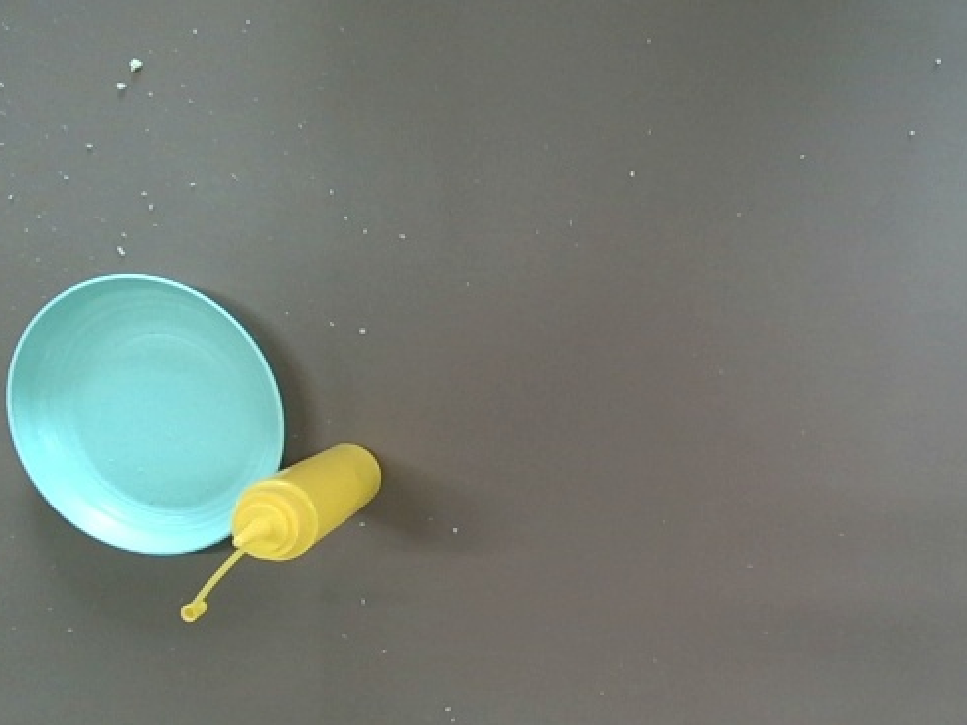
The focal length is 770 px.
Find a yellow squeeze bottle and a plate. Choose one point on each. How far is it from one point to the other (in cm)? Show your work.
Yellow squeeze bottle: pixel (284, 513), depth ~ 41.4 cm
Plate: pixel (143, 392), depth ~ 55.3 cm
Gap across the image ~ 17.7 cm
Depth gap = 55.3 - 41.4 = 13.9 cm
Total distance = sqrt(gap across the image**2 + depth gap**2) = sqrt(17.7**2 + 13.9**2) = 22.5 cm
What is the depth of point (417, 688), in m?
0.60
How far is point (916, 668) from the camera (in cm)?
58.1
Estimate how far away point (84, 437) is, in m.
0.56
